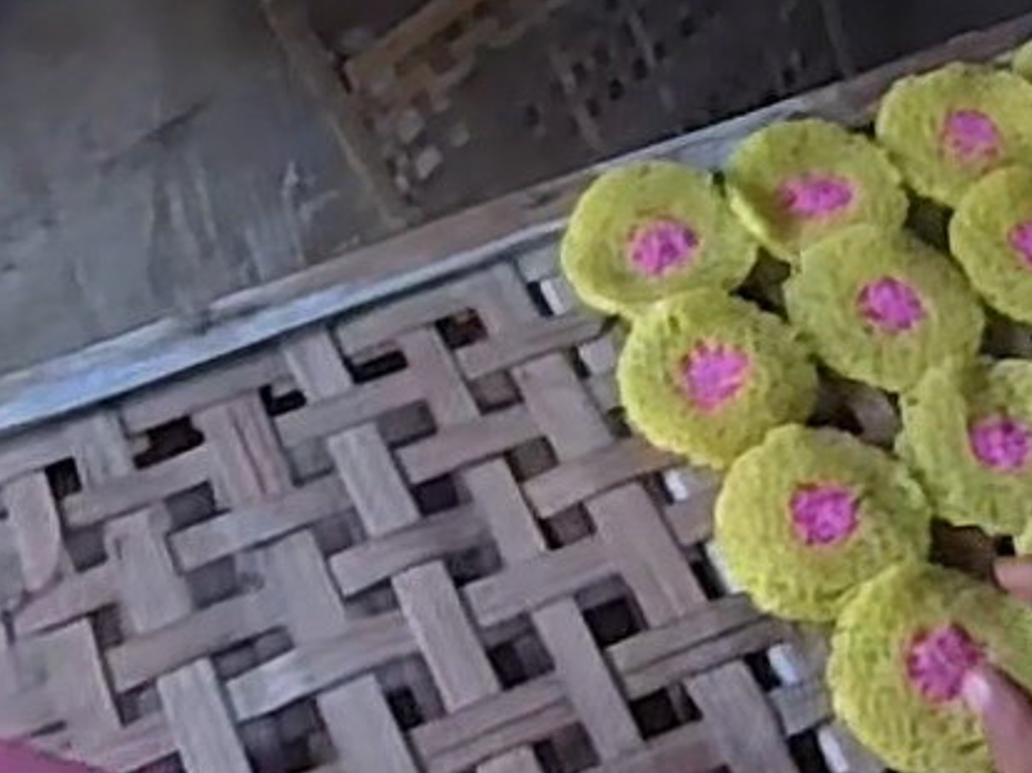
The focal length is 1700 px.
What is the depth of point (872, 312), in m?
0.710
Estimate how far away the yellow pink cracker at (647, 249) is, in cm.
73.4
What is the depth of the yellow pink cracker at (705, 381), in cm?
68.4
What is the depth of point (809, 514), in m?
0.644
